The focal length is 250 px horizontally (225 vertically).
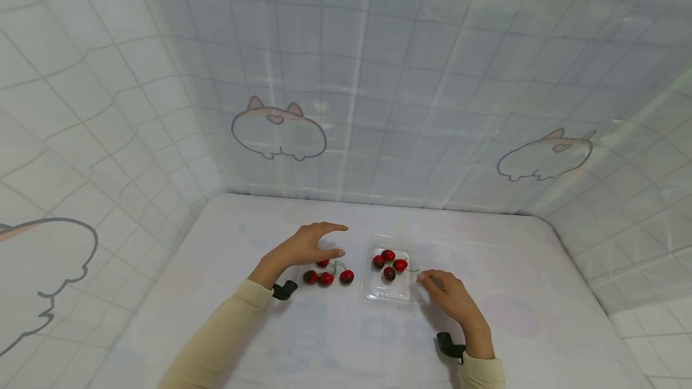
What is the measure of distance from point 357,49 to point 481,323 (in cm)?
56.3

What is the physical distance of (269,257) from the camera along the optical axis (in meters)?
0.454

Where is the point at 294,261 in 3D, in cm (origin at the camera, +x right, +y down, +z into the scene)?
(-10.9, 13.1, 44.7)

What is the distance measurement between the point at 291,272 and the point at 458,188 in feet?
1.620

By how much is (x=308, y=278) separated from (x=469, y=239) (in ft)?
1.446

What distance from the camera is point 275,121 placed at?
0.522 meters

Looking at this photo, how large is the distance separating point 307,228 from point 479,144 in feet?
1.394

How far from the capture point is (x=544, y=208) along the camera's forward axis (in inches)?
28.74

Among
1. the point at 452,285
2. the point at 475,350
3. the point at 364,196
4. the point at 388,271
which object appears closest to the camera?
the point at 475,350

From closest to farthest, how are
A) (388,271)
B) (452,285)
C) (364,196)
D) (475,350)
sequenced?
(475,350) < (452,285) < (388,271) < (364,196)

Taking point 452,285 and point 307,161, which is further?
point 307,161

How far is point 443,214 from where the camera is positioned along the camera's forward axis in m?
0.752

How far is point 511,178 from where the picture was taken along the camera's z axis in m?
0.628

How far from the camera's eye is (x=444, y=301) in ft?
1.570

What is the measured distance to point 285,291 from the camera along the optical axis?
18.52 inches

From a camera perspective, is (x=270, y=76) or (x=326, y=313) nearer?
(x=270, y=76)

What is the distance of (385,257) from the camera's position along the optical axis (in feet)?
1.982

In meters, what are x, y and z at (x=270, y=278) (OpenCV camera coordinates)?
(-0.144, 0.156, 0.423)

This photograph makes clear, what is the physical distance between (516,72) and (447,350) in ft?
1.818

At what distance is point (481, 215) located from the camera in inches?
29.98

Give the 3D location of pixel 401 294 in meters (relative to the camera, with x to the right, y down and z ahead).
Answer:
(0.104, 0.250, 0.572)

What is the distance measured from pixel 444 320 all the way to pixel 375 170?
400 mm

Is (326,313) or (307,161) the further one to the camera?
(307,161)
